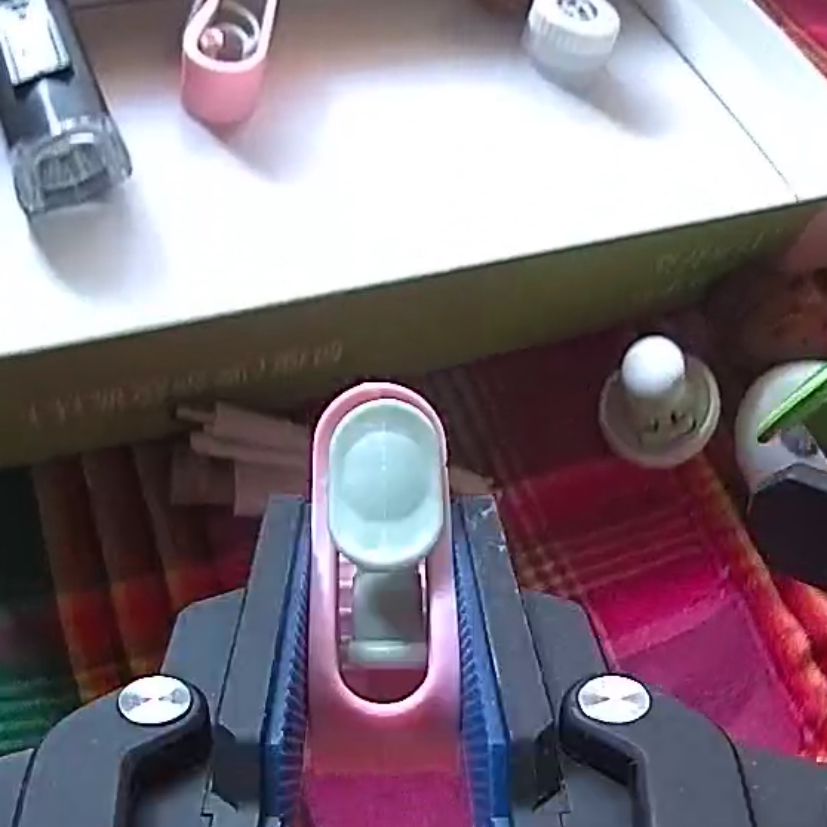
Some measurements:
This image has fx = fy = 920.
Width of the pink clip at (381,498) please. Tell me briefly.

Probably around 1.7 cm.

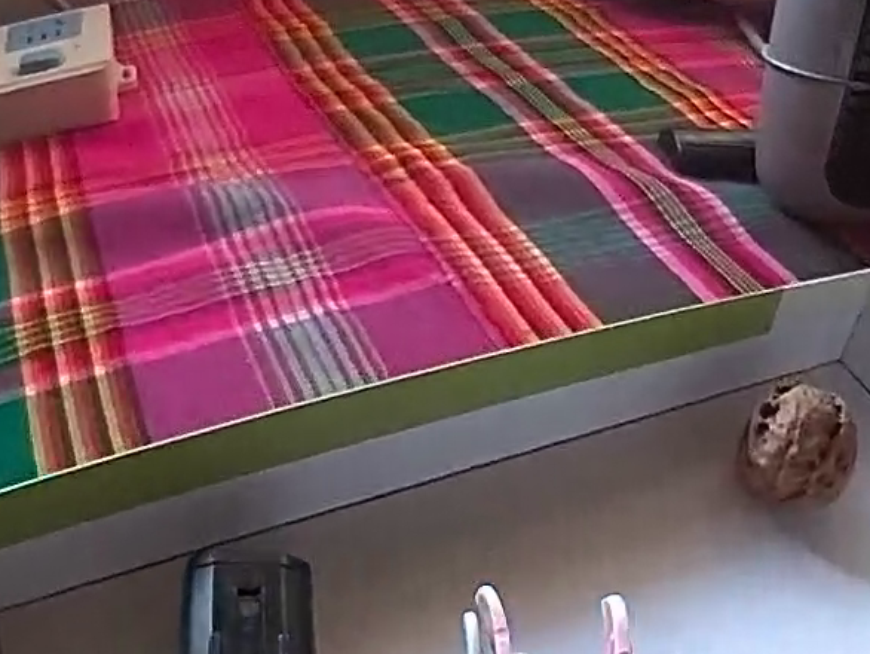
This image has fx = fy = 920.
Width of the walnut please. Tell me briefly.

Probably around 2.8 cm.

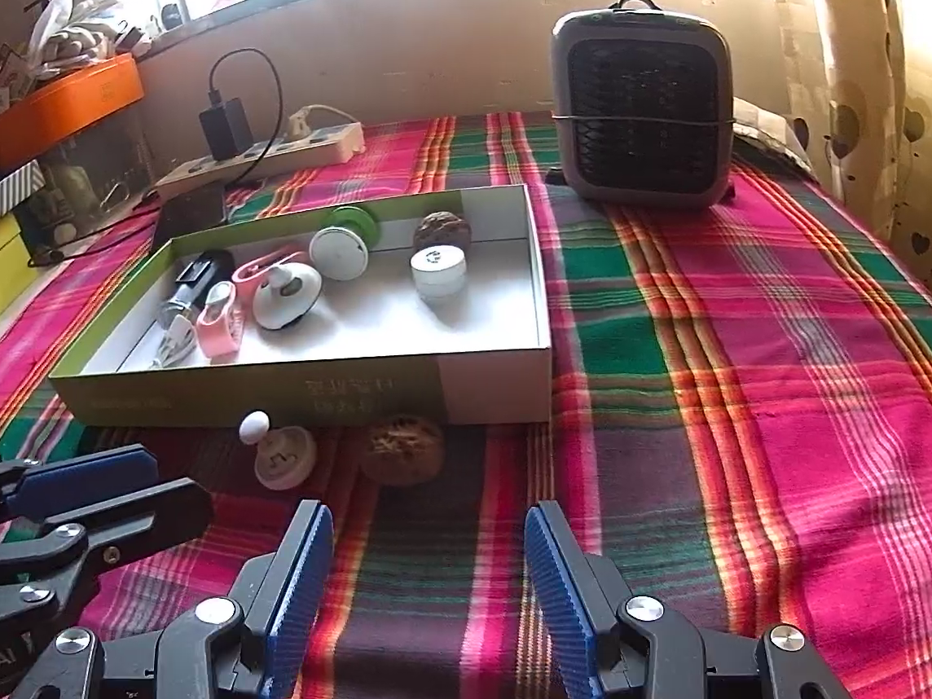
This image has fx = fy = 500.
Width of the white cap at (438,268) please. Tell me briefly.

Probably around 2.6 cm.

